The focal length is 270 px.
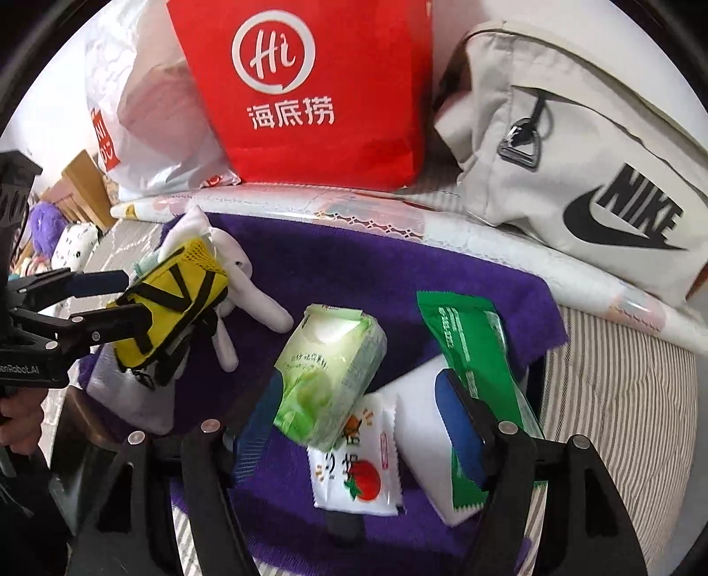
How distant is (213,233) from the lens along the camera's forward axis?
0.197 metres

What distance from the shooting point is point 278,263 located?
21.2 cm

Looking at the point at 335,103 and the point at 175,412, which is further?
the point at 335,103

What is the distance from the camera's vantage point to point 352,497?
0.113 m

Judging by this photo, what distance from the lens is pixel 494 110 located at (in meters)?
0.154

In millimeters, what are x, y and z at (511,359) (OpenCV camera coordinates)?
(95, 36, 150)

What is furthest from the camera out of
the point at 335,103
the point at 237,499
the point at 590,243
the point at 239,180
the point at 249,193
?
the point at 239,180

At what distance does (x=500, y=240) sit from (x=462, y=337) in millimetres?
84

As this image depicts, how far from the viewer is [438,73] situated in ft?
0.608

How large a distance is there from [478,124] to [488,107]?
1.9cm

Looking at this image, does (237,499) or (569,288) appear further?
(569,288)

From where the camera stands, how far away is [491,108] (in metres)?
0.155

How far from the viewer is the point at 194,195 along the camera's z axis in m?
0.248

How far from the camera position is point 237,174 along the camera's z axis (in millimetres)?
301

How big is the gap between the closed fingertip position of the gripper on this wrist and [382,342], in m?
0.023

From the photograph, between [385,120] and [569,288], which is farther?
[385,120]

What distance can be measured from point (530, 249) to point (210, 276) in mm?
228

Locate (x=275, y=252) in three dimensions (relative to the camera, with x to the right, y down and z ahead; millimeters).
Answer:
(-67, -39, 210)

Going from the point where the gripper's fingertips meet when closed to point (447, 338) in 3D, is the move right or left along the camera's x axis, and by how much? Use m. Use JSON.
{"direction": "right", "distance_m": 0.046}

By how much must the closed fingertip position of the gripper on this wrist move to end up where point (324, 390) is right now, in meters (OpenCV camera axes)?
(-0.018, 0.007, -0.003)

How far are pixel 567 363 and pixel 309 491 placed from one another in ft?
0.657

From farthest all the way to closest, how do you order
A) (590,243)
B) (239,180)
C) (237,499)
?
(239,180) → (590,243) → (237,499)

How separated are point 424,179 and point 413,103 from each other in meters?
0.101

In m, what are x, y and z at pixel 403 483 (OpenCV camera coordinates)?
(0.025, 0.103, 0.129)

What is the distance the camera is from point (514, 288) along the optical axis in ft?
0.513

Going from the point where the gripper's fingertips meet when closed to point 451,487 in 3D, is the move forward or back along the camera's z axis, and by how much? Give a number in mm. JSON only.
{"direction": "back", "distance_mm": 32}

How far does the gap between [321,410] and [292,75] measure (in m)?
0.246
